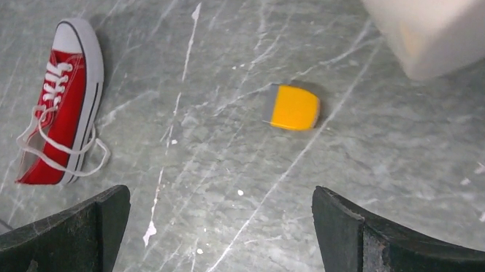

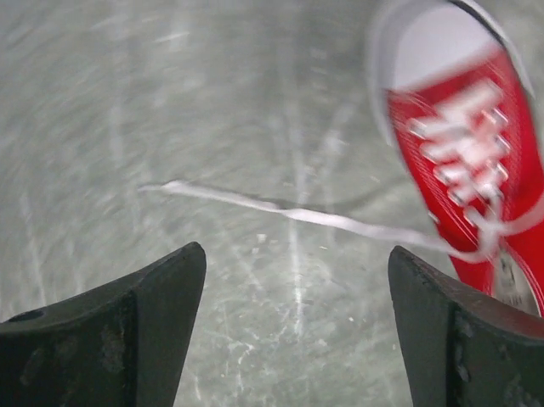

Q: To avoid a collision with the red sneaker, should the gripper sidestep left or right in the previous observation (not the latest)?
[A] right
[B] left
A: A
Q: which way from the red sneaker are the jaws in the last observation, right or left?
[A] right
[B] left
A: B
